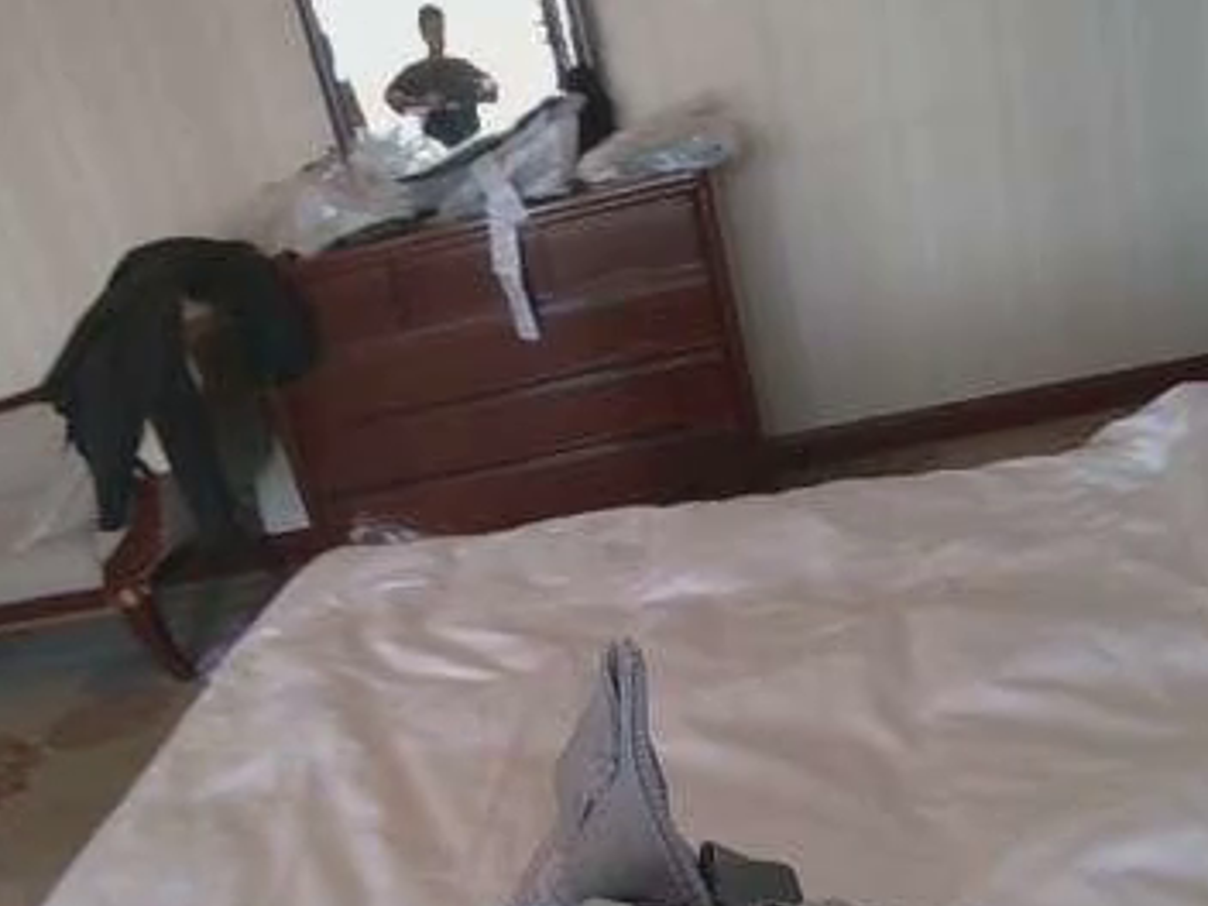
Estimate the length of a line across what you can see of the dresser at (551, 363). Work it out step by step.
True size: about 115.6 cm
Edges: (275, 416), (737, 328)
Size in the image = sqrt((737 - 275)^2 + (416 - 328)^2) = 470 px
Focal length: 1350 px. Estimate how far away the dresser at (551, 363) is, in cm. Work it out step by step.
Distance from the camera = focal length * true size / size in the image = 1350 * 115.6 / 470 = 332.0 cm
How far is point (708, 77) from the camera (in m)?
3.376
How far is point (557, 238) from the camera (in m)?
3.075
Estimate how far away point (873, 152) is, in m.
3.407
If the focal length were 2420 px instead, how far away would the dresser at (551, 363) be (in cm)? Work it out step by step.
Distance from the camera = focal length * true size / size in the image = 2420 * 115.6 / 470 = 595.2 cm
